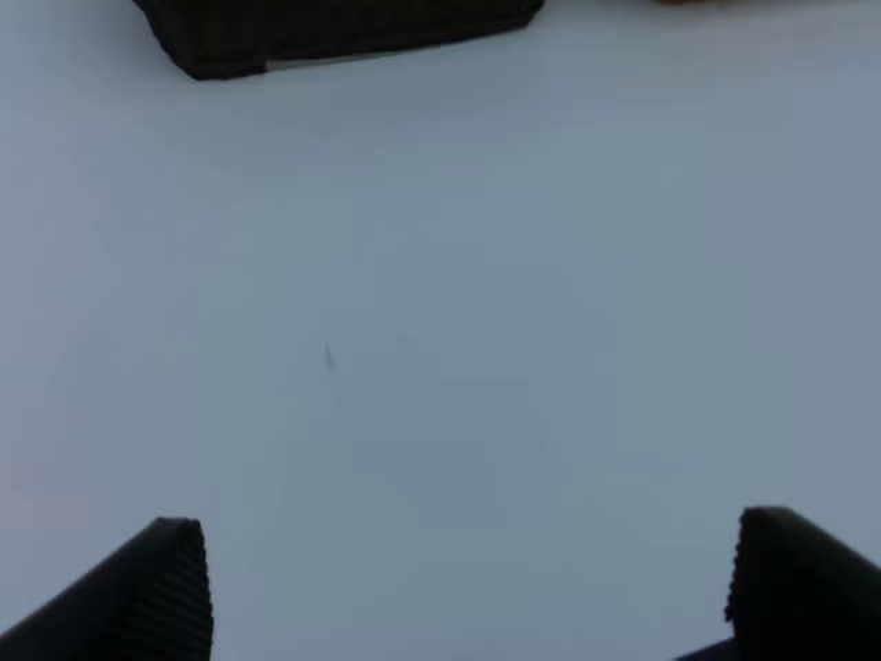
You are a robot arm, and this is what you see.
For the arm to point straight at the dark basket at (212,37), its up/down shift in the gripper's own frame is 4 centimeters up.
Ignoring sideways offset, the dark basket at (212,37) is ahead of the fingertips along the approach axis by 38 centimeters.
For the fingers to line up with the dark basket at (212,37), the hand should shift 13 centimeters to the left.
